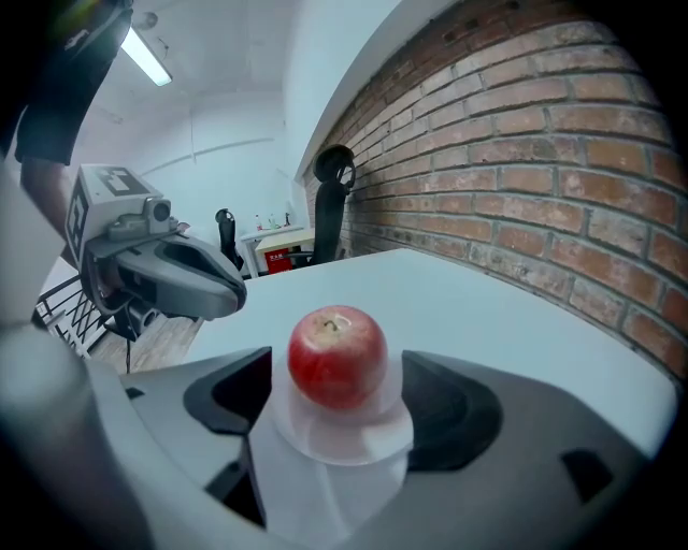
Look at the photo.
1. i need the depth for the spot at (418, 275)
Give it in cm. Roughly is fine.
Approximately 36 centimeters.
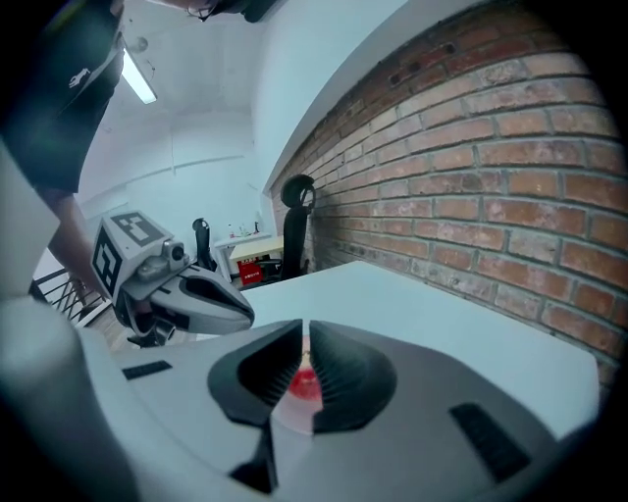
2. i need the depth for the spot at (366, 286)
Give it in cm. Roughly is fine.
Approximately 42 centimeters.
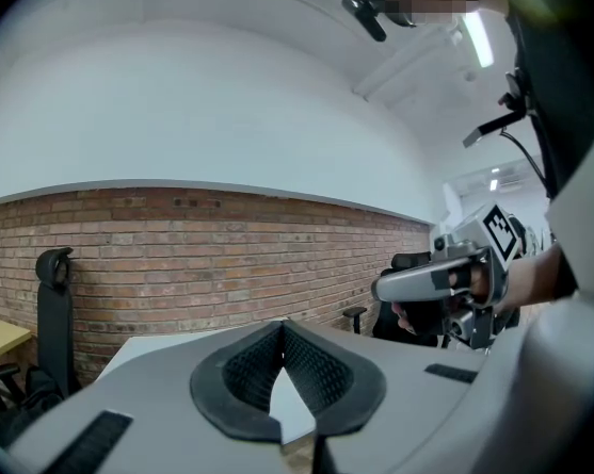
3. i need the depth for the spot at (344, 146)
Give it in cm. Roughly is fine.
Approximately 112 centimeters.
